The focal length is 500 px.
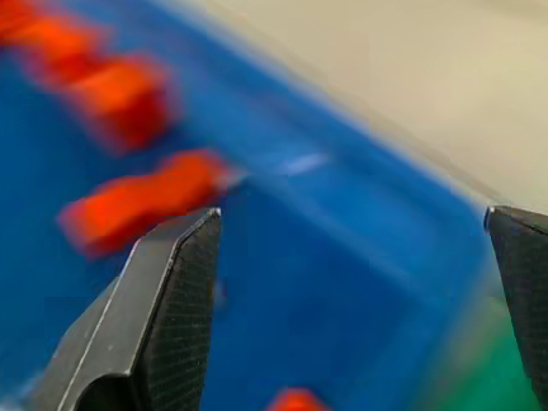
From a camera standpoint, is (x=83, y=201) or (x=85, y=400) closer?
(x=85, y=400)

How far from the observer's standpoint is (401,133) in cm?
23.7

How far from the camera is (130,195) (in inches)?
8.37

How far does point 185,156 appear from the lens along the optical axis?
0.226 m

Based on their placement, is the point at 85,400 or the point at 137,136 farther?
the point at 137,136

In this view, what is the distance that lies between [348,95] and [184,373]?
198mm

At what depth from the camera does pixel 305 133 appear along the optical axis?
9.25 inches

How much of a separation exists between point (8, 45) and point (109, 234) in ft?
0.457

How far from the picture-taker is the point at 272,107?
0.793ft

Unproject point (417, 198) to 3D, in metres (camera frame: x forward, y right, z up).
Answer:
(0.219, 0.063, 0.003)

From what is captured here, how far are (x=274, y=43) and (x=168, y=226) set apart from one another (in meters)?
0.201

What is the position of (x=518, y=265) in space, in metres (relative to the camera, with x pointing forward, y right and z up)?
(0.089, 0.044, -0.011)

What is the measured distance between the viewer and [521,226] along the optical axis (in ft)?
0.281

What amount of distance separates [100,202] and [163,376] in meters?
0.157

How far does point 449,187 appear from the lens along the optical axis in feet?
0.727

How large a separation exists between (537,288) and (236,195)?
0.492 ft

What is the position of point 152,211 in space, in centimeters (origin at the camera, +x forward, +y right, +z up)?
(21.0, -5.1, -0.2)

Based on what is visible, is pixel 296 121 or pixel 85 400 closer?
pixel 85 400

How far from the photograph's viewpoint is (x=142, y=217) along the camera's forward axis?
0.209 metres

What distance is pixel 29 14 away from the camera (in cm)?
27.1

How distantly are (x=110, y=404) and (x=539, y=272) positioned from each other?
0.220 ft
